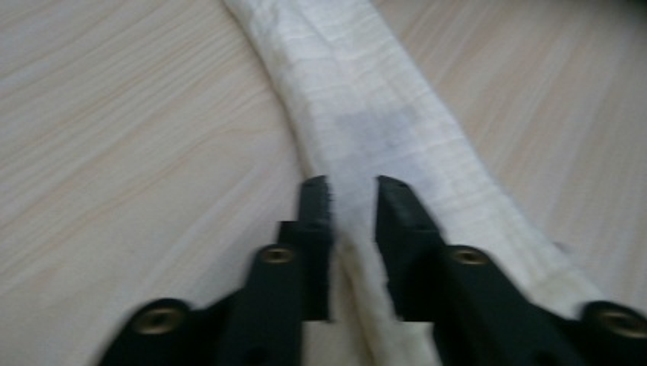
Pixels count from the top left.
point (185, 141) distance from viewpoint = 162 mm.
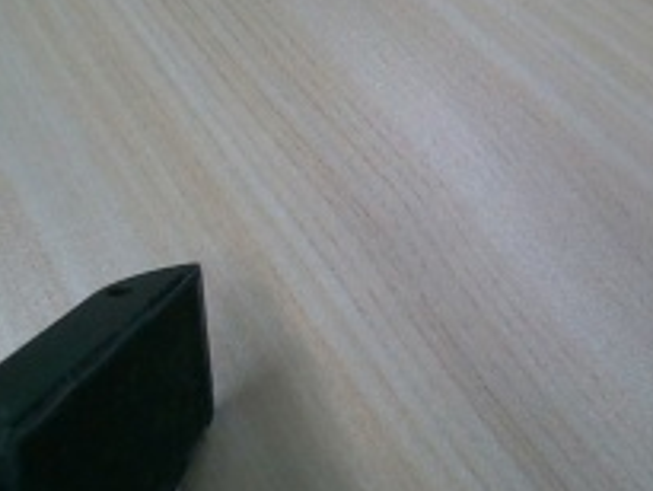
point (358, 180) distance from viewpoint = 117 mm.
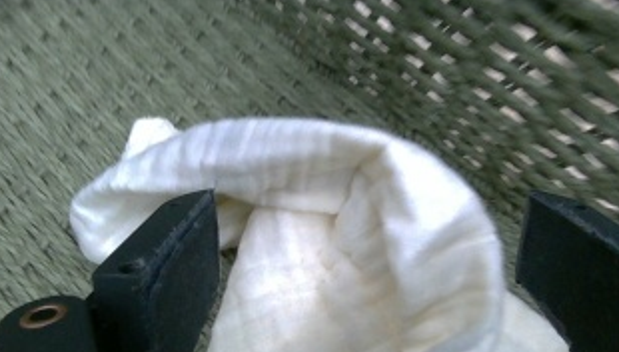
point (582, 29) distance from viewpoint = 97 mm.
